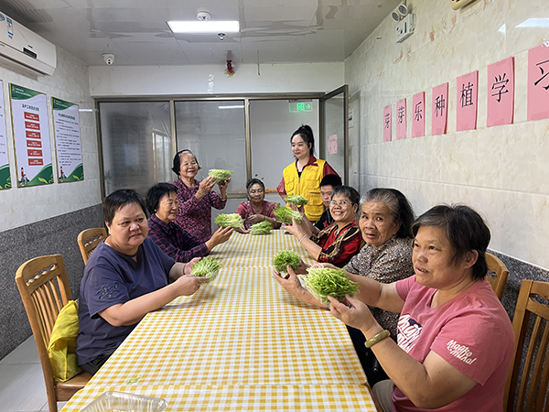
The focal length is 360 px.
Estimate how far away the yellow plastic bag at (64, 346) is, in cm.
169.3
